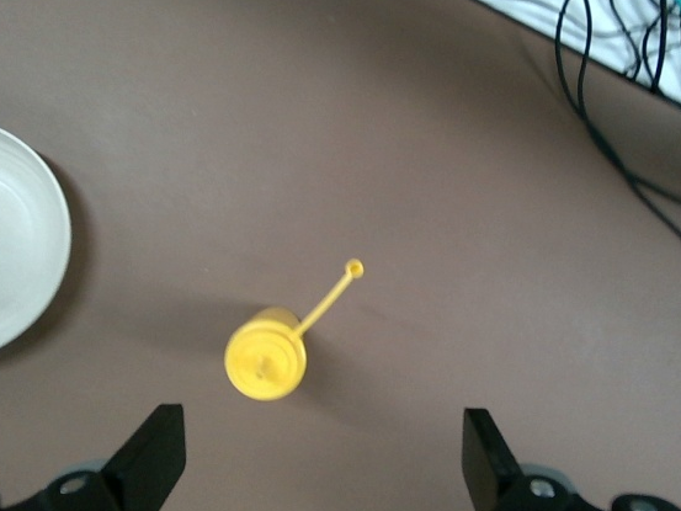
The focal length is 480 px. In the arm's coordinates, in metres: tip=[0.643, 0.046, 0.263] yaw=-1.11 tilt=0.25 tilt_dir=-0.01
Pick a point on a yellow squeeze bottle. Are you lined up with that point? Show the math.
Yellow squeeze bottle: at (264, 352)
Where the gripper would land: (311, 342)
Offset right in the picture ~ -0.031 m
Offset up in the picture ~ 0.010 m, ignoring height (the point only appears below the landing spot because of the viewpoint)
Picture right, in the arm's axes = (cos(yaw), sin(yaw)) = (cos(-1.11), sin(-1.11)) = (0.445, -0.896)
Picture up, in the arm's axes = (-sin(yaw), cos(yaw)) = (0.896, 0.445)
Move = offset right * picture right + offset up * picture up = -0.031 * (0.445, -0.896) + 0.010 * (0.896, 0.445) = (-0.005, 0.032) m
New position = tip + move = (0.643, 0.046) + (-0.005, 0.032) = (0.638, 0.078) m
Distance to move = sqrt((-0.005)**2 + 0.032**2) = 0.032 m
Lined up (within 0.02 m)? 0.032 >= 0.02, so no
